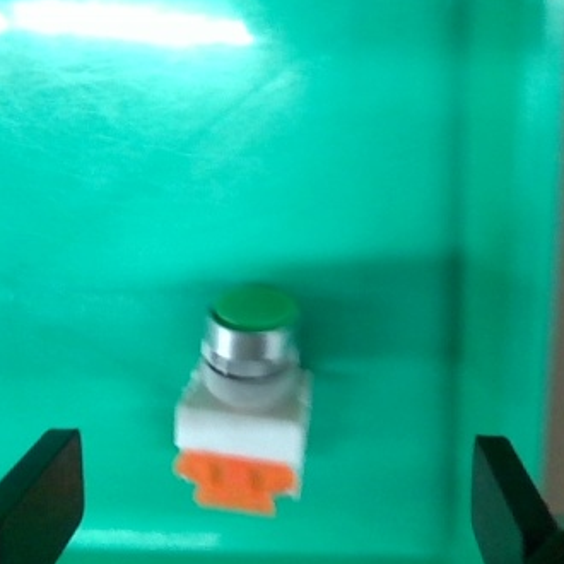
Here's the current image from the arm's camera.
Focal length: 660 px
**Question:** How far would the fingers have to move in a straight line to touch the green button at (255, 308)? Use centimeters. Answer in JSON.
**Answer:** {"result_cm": 4.7}

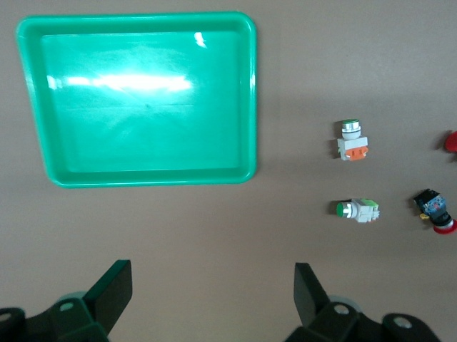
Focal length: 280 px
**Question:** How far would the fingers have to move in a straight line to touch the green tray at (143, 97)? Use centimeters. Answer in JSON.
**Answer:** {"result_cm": 34.6}

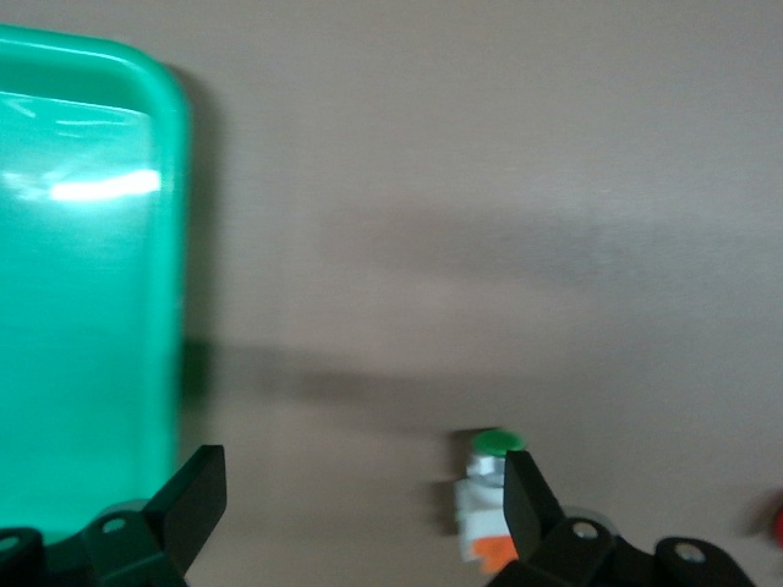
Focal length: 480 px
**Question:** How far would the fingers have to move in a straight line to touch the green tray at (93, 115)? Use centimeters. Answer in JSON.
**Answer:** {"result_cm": 19.1}

